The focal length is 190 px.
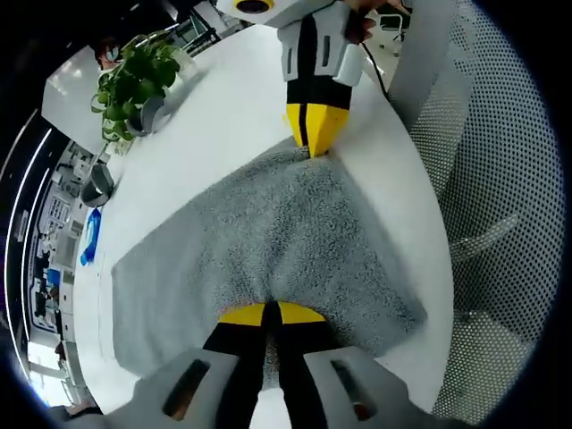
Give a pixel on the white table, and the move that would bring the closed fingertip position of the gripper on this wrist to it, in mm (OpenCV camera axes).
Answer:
[232,107], offset (-71, -223, 131)

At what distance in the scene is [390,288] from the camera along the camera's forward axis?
90 mm

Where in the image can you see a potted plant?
[134, 85]

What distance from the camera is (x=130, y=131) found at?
399 millimetres

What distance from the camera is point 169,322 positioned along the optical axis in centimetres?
12.7

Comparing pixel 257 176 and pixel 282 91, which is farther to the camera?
pixel 282 91

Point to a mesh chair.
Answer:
(500, 179)

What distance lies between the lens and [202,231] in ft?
0.49

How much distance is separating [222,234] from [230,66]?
50.5 centimetres

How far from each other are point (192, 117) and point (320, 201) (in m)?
0.33

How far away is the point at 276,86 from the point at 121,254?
383 mm

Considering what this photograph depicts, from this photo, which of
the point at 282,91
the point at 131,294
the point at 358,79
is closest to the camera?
the point at 358,79

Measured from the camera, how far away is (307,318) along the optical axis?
85 mm

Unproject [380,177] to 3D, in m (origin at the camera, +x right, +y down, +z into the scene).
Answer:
(0.078, -0.031, 0.130)

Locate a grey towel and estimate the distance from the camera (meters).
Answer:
(268, 241), 0.123 meters

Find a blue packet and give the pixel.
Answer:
(91, 237)

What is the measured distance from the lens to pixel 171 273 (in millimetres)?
146

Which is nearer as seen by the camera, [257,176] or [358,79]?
[358,79]

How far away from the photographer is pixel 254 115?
220mm

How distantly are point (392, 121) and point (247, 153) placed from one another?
0.16 metres

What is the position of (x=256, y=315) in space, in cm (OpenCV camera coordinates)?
(-1.3, 5.2, 9.2)

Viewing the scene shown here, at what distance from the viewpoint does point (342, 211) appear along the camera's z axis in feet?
0.38
